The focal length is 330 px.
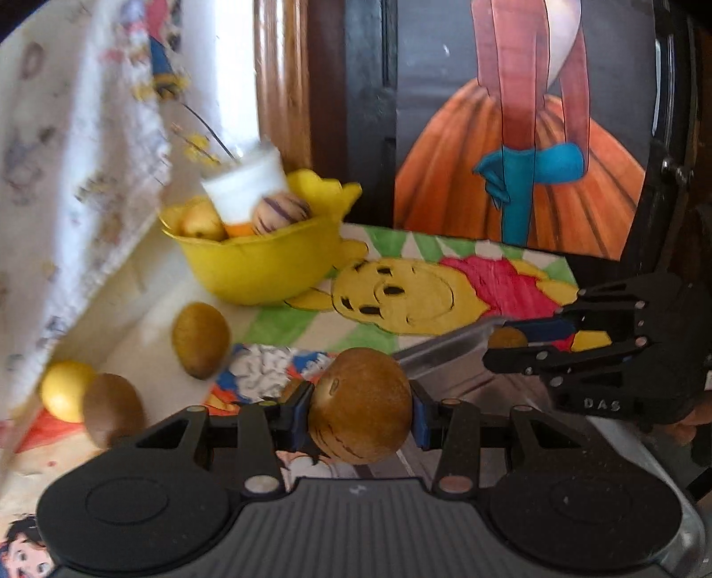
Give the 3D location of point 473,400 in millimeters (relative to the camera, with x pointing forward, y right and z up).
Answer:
(233, 87, -70)

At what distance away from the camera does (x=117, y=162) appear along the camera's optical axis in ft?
0.727

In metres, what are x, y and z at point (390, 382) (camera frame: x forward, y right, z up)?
(0.121, 0.012, -0.028)

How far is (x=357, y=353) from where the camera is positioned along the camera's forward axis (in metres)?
0.131

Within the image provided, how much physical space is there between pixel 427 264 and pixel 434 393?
202 millimetres

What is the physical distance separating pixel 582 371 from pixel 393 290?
241 millimetres

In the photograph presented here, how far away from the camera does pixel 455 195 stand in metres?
0.625

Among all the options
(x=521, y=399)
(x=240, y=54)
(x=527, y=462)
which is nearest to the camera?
(x=527, y=462)

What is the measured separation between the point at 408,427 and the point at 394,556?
0.080 m

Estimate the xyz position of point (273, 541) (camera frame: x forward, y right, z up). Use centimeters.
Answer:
(4.3, -1.4, -3.9)

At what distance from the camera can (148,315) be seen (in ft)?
1.050

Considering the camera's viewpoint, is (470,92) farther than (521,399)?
Yes

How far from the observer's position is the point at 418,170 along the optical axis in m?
0.608

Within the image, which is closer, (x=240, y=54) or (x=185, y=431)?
(x=185, y=431)

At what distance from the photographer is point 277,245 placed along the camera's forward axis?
0.265 m

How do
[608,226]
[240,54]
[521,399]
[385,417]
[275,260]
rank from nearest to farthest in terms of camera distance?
1. [385,417]
2. [521,399]
3. [275,260]
4. [240,54]
5. [608,226]

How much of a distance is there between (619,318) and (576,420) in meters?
0.087

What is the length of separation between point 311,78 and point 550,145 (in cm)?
47.2

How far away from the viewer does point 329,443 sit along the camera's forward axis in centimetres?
11.7

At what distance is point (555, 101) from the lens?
465 millimetres

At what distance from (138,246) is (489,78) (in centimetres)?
62.8

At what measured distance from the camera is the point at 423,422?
10.5 cm

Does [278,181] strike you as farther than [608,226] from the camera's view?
No
